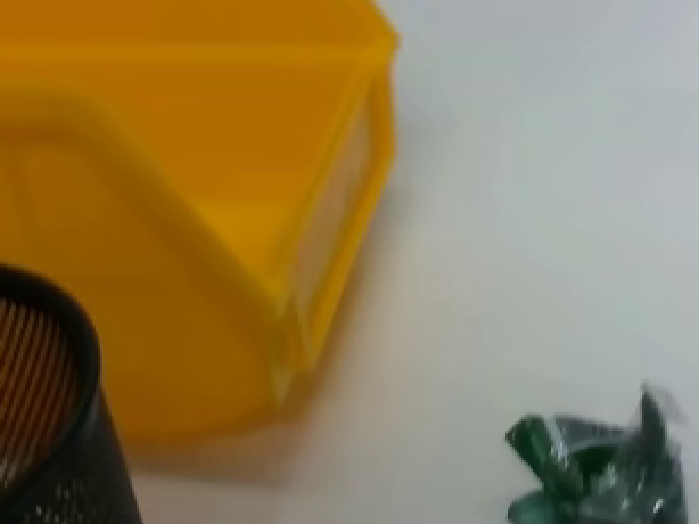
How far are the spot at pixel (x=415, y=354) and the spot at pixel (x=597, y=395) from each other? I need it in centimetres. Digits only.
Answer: 5.3
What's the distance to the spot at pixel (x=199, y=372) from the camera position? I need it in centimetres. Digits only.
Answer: 34.4
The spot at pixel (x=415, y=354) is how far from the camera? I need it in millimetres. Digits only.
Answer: 396
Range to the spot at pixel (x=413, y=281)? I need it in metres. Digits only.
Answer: 0.426
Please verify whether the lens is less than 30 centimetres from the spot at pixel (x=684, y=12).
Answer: no
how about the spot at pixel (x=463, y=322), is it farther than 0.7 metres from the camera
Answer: no
